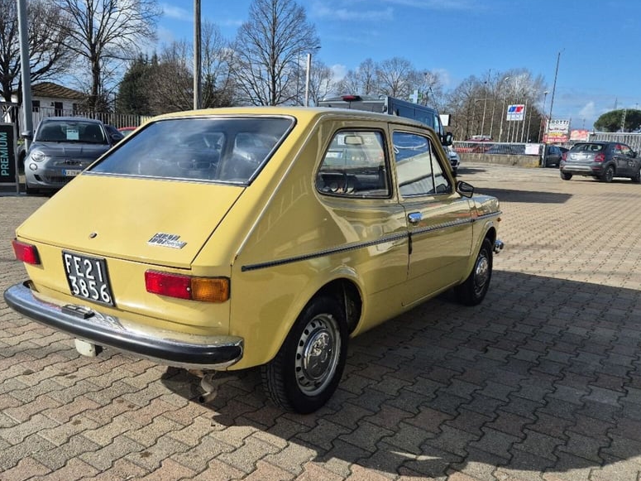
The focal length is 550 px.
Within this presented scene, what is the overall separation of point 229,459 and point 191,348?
27.3 inches

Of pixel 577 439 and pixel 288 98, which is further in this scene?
pixel 288 98

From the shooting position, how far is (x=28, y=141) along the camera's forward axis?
42.5 feet

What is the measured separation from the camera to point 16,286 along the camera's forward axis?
332 cm

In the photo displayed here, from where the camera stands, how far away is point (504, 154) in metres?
42.5

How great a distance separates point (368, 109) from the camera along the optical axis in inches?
552

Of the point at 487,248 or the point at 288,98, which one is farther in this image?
the point at 288,98

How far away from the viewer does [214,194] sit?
282cm

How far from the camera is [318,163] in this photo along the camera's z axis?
3.10 m

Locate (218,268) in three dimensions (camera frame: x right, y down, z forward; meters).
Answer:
(-0.46, 0.13, 2.46)

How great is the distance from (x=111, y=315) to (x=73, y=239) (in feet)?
1.58

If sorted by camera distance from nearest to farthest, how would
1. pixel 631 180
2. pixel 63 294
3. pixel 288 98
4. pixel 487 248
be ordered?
pixel 63 294, pixel 487 248, pixel 631 180, pixel 288 98

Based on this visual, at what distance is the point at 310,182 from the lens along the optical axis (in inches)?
118

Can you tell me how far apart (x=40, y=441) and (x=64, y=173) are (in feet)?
31.1

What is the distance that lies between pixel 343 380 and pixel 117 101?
5679 centimetres

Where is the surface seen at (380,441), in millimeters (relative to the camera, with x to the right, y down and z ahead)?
(324, 1103, 3020)

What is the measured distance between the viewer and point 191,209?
276 centimetres

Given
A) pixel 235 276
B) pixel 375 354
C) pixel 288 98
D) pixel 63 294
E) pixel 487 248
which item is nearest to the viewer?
pixel 235 276

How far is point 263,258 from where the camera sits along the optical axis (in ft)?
8.62

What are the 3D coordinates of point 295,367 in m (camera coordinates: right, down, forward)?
(-0.14, 0.70, 3.04)

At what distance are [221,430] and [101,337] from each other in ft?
2.87

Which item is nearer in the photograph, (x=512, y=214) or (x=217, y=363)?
(x=217, y=363)

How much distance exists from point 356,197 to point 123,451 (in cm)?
194
